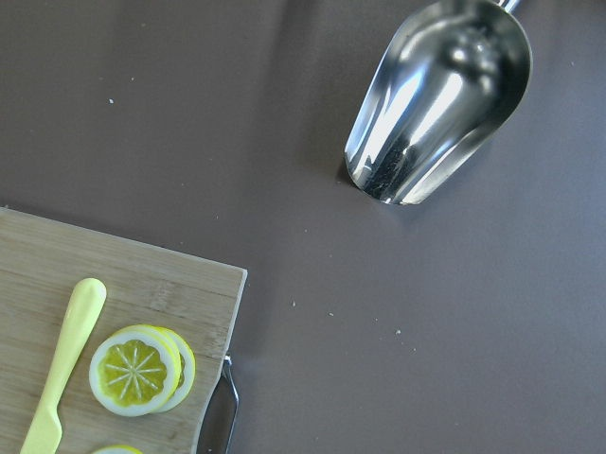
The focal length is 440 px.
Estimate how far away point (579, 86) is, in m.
0.337
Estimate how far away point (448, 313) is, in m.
0.329
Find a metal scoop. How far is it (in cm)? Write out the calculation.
Location: (453, 73)
Opposite edges: (379, 65), (500, 125)
Apparent size = sqrt((500 - 379)**2 + (125 - 65)**2) = 135 px
Physical size ~ 9.7 cm
Distance = focal length * physical size / apparent size = 440 * 9.7 / 135 = 31.6 cm
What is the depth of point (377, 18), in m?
0.338
